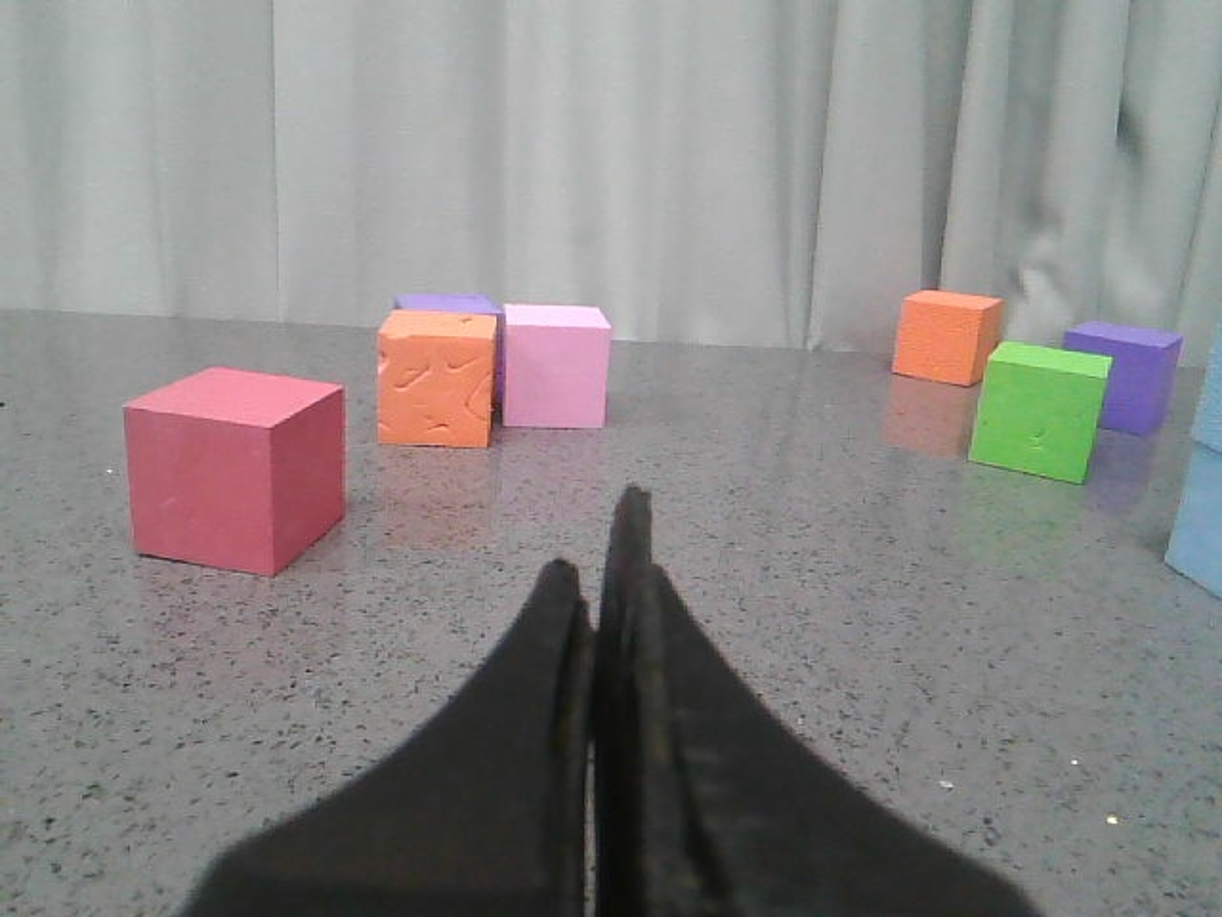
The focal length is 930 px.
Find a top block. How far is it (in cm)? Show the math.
Position in the image: (948, 335)
Edge pixels: (942, 380), (954, 293)
Span in pixels = √((954 − 942)² + (380 − 293)²) = 88 px
Real span ≈ 6.6 cm
Distance = focal length × real span / span in pixels = 930 × 6.6 / 88 = 69.8 cm
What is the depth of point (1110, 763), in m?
0.282
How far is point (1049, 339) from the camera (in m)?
0.819
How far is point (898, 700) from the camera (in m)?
0.305
